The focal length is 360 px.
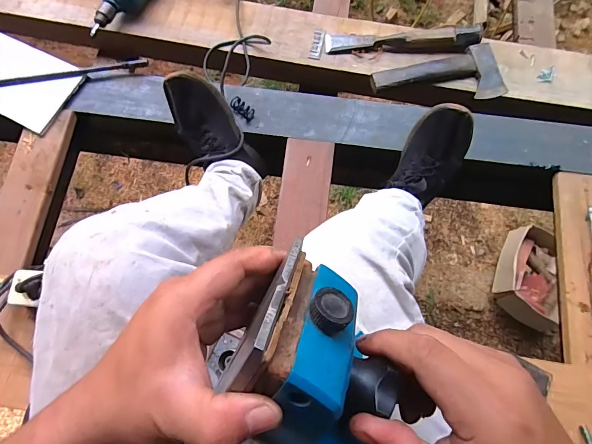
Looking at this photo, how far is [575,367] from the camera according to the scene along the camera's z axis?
578 millimetres

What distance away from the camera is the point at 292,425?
18.8cm

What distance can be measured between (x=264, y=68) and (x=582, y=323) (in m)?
0.788

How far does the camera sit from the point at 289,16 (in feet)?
2.753

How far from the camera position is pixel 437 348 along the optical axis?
0.587 feet

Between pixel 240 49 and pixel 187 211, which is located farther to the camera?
pixel 240 49

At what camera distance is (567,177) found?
663 millimetres

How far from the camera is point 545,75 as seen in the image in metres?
0.777

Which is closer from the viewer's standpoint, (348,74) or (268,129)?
(268,129)

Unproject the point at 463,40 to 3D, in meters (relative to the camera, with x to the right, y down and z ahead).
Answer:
(0.357, -0.389, 0.780)

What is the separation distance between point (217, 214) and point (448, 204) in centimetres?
140.1

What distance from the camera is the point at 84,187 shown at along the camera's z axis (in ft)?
5.580

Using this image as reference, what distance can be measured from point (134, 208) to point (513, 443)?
0.386 m

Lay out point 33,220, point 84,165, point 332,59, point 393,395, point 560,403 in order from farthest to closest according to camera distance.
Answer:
point 84,165 > point 332,59 > point 33,220 > point 560,403 > point 393,395

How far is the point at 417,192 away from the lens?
65.6cm

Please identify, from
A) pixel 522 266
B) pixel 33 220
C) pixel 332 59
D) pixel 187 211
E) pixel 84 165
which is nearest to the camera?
pixel 187 211

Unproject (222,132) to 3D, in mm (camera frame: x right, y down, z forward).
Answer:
(-128, -157, 640)

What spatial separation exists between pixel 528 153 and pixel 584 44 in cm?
177.2

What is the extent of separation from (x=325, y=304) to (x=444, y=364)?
6.4 centimetres

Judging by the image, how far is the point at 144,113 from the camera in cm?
71.3

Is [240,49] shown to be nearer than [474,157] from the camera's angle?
No

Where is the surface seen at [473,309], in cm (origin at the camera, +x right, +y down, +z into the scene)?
(72.7, 35.6, 149.3)

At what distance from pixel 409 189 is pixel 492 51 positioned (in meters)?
0.398
